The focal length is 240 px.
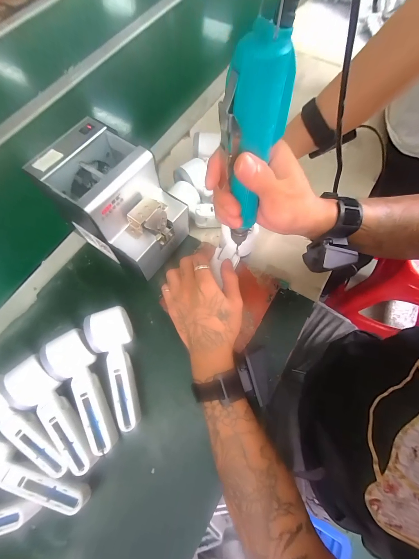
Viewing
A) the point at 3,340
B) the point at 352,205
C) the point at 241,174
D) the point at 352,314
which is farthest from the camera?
the point at 352,314

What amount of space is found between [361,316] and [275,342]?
1.917ft

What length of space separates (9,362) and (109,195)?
285 mm

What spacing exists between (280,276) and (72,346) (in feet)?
1.131

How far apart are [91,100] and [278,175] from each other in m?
1.075

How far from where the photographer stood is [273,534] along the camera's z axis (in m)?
0.211

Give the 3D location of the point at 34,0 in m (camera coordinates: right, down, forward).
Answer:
(-0.570, -0.896, 0.807)

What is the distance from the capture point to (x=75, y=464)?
26.3 centimetres

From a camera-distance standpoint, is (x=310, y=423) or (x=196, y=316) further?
(x=310, y=423)

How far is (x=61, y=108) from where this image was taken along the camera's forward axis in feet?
3.015

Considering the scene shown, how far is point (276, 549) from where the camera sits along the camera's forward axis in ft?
0.676

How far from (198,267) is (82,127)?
0.253 metres

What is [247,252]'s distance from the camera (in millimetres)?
391

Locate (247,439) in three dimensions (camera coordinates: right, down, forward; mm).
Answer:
(42, 179, 250)

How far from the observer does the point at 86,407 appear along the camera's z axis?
0.291 metres

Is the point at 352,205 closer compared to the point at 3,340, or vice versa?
the point at 352,205

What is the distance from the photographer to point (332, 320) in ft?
1.740

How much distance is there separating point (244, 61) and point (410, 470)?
345 millimetres

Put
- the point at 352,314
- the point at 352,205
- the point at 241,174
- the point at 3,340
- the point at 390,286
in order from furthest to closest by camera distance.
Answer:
the point at 352,314 → the point at 390,286 → the point at 3,340 → the point at 352,205 → the point at 241,174

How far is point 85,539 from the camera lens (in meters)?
0.266

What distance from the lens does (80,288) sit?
0.391 metres

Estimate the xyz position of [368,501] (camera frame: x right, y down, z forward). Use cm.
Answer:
(14.8, 20.8, 21.1)

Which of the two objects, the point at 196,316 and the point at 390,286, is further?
the point at 390,286
